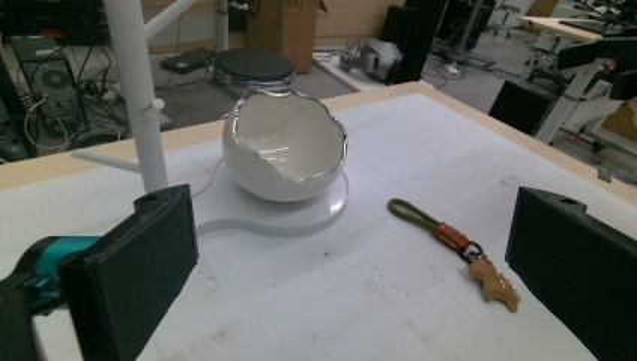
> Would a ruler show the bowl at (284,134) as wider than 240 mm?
nope
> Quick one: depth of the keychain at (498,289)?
32.8 cm
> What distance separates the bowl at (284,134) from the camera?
40.1 cm
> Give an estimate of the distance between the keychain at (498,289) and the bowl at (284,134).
28.8 cm
